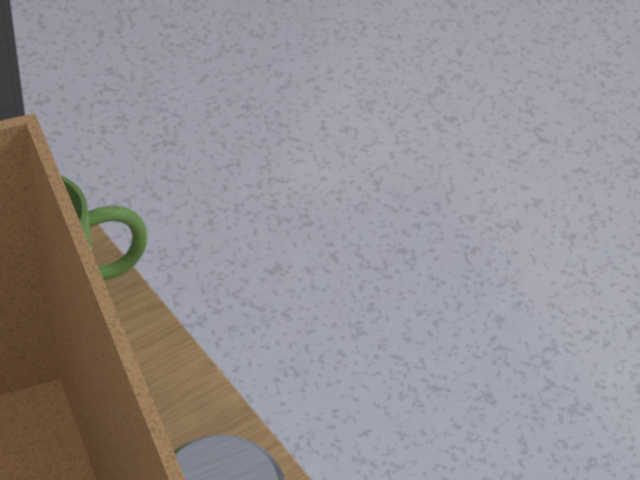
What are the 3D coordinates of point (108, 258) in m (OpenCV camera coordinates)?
(-0.143, 0.013, 0.920)

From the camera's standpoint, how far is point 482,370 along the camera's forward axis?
2034 mm

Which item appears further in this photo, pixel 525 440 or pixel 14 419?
pixel 525 440

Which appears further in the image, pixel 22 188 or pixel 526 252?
pixel 526 252

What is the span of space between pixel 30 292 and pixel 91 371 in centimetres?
10.4

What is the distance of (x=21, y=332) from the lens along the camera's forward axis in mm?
801

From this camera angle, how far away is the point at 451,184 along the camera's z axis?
2.293 metres

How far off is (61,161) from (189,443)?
64.80 inches

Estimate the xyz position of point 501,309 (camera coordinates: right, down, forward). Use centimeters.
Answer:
(28.2, 10.8, 211.6)

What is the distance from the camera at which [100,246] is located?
3.041 feet

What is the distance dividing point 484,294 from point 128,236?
0.572 metres

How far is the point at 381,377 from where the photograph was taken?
201.3cm

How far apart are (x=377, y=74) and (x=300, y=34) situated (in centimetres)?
17.4

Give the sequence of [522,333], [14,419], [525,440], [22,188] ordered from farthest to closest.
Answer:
[522,333] > [525,440] > [14,419] > [22,188]

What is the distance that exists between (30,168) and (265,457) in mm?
194

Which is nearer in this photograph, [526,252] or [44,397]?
[44,397]

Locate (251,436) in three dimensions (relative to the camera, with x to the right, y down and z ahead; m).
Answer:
(-0.042, 0.120, 0.832)

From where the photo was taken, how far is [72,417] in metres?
0.829

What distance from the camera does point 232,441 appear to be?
68.4cm

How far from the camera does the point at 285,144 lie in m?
2.332

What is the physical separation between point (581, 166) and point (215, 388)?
1.591m

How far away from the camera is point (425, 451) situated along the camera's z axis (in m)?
1.931

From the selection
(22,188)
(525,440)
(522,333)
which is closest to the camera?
(22,188)
